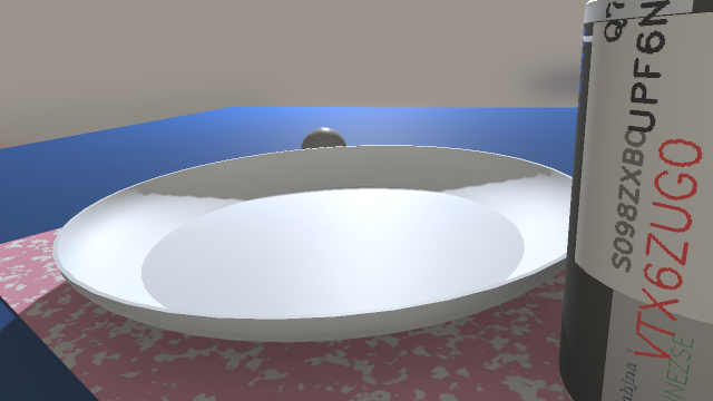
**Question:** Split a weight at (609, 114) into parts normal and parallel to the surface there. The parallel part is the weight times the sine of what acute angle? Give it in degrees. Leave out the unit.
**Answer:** 90

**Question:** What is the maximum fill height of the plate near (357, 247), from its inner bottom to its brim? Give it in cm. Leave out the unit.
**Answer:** 2.3

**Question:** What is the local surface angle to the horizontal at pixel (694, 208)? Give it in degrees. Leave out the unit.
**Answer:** 90

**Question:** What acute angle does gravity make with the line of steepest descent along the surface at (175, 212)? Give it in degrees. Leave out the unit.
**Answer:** 61

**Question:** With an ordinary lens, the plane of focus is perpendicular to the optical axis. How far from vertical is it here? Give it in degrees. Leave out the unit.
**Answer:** 17

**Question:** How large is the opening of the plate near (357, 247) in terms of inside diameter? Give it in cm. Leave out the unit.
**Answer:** 24.3

